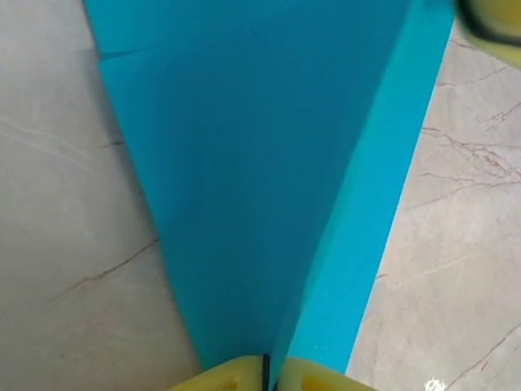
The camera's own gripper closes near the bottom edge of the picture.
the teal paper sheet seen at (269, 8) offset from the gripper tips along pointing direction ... 17 millimeters
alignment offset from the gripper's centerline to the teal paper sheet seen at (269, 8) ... 0 millimeters to the left; 62 millimeters up
